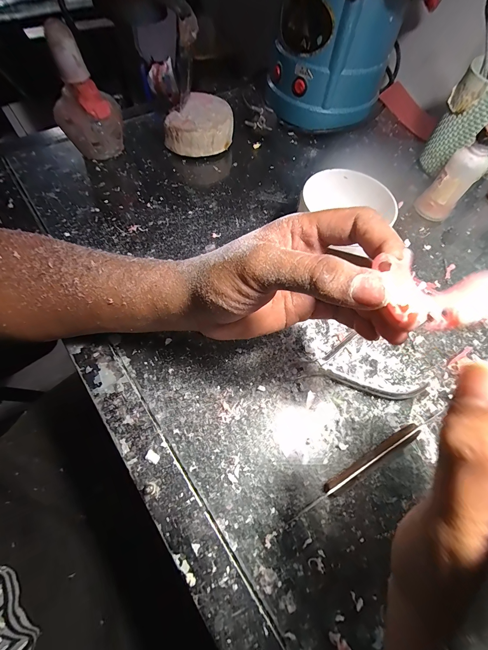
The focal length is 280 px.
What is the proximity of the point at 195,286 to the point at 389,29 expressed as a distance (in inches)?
17.50

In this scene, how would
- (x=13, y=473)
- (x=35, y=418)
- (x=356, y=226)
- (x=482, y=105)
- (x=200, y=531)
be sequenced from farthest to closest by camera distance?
1. (x=35, y=418)
2. (x=13, y=473)
3. (x=482, y=105)
4. (x=200, y=531)
5. (x=356, y=226)

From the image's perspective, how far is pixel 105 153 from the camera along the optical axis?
367 mm

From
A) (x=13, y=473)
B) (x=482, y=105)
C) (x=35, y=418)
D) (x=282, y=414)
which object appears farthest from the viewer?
(x=35, y=418)

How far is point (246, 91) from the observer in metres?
0.46

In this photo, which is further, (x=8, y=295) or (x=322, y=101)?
(x=322, y=101)

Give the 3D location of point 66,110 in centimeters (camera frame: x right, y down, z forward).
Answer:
(-20.7, -25.1, 32.5)

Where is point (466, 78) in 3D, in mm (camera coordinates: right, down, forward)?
(254, -282, 318)

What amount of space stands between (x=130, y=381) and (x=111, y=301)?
0.08 metres

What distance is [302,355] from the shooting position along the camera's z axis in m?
0.26

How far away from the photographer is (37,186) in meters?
0.35

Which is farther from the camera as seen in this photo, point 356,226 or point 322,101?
point 322,101

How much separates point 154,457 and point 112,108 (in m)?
0.39

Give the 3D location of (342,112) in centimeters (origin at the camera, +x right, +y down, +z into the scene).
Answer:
(14.4, -31.1, 40.6)

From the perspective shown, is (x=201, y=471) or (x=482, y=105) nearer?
(x=201, y=471)

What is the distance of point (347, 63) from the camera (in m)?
0.35

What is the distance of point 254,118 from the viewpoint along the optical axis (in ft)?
1.27

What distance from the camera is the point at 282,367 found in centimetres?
25.0

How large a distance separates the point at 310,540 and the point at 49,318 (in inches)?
9.73

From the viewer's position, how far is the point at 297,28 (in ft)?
1.14

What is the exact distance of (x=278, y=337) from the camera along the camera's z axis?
263 millimetres

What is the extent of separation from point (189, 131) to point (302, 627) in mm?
478

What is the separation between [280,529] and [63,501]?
1.051ft
